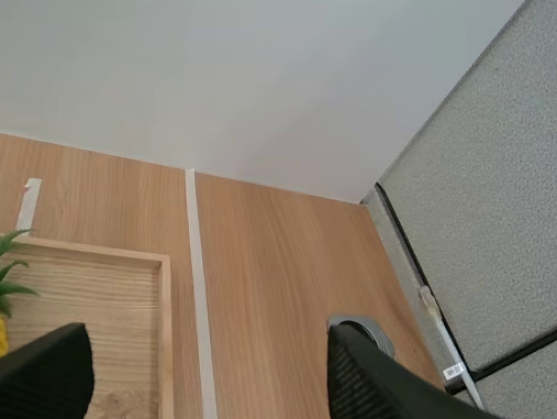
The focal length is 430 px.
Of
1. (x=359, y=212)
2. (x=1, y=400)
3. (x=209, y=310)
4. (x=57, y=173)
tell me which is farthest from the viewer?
(x=359, y=212)

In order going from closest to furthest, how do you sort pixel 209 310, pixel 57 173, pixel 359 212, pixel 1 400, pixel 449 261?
1. pixel 1 400
2. pixel 209 310
3. pixel 57 173
4. pixel 449 261
5. pixel 359 212

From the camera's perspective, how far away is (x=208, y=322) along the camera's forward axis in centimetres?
38.6

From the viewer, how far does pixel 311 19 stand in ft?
1.350

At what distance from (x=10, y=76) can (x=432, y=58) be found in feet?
1.406

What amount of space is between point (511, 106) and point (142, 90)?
1.237 ft

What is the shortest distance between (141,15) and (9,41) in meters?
0.119

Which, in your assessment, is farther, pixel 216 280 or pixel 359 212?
pixel 359 212

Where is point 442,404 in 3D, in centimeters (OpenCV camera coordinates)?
(2.7, 3.2, 7.1)

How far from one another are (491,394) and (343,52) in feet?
1.239

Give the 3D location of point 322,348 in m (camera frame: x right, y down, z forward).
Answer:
(0.043, 0.138, 0.422)

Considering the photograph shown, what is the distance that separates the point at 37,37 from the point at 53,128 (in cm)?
9.9

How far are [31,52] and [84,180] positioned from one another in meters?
0.128

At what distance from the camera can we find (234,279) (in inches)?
17.06

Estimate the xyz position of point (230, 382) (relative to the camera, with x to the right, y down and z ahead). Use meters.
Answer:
(-0.042, 0.148, 0.356)

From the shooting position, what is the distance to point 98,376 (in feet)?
1.005

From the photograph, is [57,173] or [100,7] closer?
[100,7]

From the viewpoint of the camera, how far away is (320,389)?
1.278 feet

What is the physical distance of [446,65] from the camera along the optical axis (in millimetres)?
484

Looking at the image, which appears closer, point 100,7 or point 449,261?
point 100,7

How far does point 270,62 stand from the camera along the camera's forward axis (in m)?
0.436

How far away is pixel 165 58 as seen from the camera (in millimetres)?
411

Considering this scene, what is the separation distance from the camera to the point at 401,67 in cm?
47.4
